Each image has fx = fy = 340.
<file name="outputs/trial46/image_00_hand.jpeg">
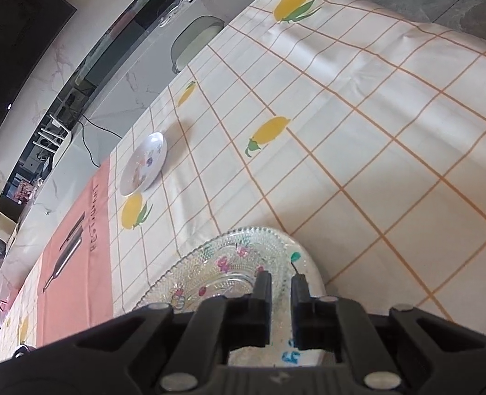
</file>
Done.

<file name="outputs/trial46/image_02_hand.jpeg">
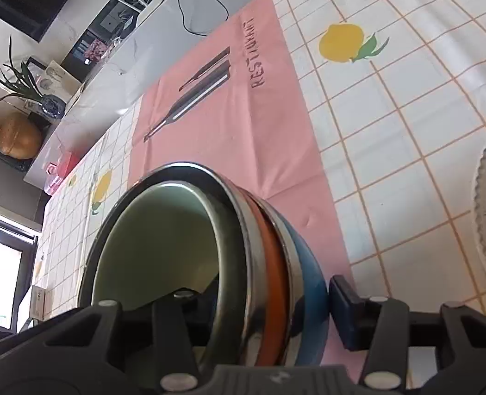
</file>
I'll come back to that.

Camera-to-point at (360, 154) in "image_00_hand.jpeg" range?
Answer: 0.22 m.
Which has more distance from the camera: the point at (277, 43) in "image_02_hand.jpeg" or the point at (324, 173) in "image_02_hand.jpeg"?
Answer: The point at (277, 43) in "image_02_hand.jpeg".
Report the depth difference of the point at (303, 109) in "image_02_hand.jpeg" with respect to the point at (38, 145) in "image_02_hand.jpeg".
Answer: -1.77 m.
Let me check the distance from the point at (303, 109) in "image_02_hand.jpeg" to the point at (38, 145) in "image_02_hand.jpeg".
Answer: 2.31 m.
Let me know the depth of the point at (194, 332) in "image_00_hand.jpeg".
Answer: 0.08 m.
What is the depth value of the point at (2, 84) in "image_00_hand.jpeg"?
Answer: 1.35 m.
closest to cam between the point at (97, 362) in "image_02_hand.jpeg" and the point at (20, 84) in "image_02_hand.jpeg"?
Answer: The point at (97, 362) in "image_02_hand.jpeg".
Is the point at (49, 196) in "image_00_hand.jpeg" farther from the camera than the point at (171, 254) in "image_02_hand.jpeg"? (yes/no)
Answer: Yes.
